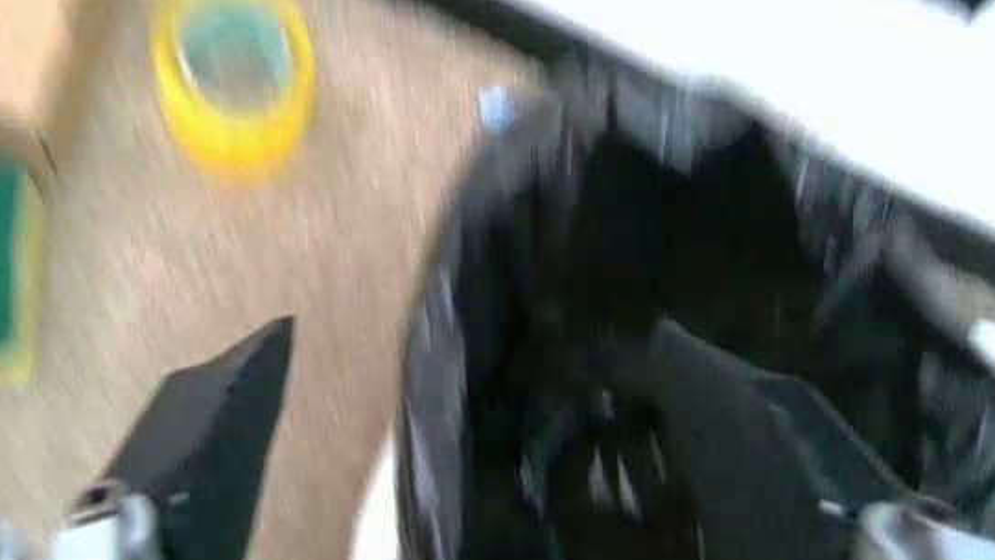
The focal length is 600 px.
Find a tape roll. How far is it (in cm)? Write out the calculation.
Pixel: (238, 126)
Endpoints: (157, 72), (314, 72)
Size in pixels = 314 - 157 = 157 px
Physical size ~ 12.1 cm
Depth = focal length * physical size / size in pixels = 600 * 12.1 / 157 = 46.2 cm
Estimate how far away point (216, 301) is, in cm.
46.0
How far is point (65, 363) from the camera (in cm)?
41.3
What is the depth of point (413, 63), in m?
0.576
